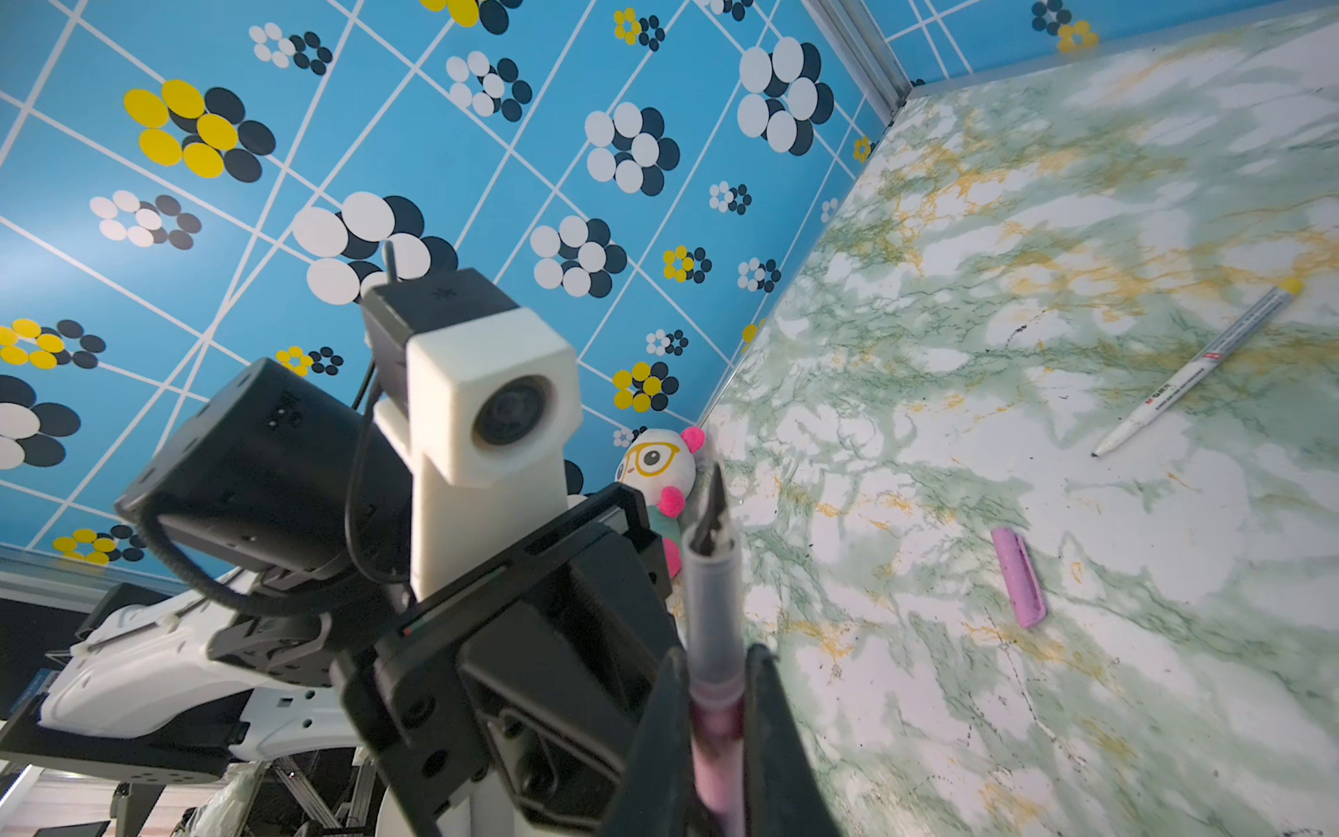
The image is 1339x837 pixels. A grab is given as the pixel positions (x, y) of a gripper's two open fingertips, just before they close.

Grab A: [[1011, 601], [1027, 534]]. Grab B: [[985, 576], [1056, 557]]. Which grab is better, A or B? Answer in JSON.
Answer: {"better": "B", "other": "finger_hits_object"}

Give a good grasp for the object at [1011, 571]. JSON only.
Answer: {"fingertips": [[992, 584], [1057, 571]]}

